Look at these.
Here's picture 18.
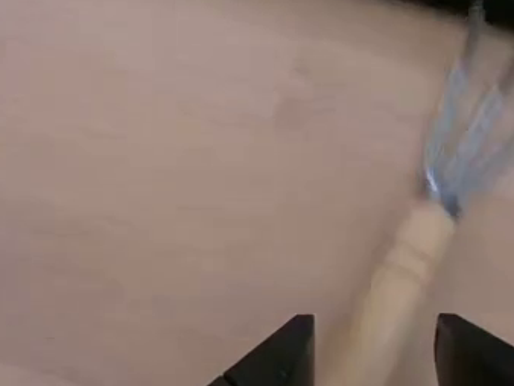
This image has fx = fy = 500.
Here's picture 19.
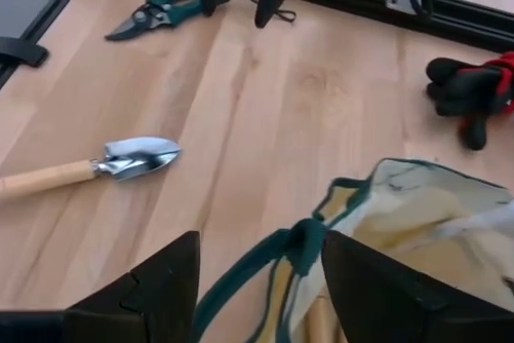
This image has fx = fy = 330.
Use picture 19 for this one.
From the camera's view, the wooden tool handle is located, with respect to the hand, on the left.
